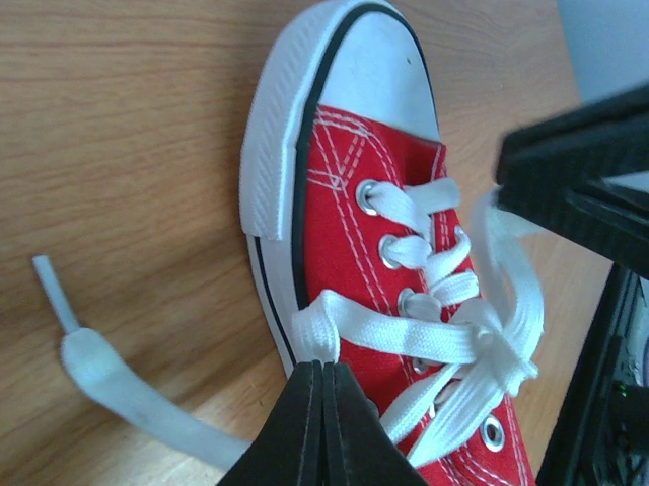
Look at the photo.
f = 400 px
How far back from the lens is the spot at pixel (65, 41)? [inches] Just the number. 4.1
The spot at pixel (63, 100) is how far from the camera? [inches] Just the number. 4.0
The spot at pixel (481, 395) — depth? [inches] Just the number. 4.0
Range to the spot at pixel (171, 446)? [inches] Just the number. 4.1
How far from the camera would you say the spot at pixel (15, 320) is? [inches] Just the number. 3.5
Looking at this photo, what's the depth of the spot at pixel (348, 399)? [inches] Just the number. 2.9
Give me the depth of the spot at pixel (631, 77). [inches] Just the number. 20.4
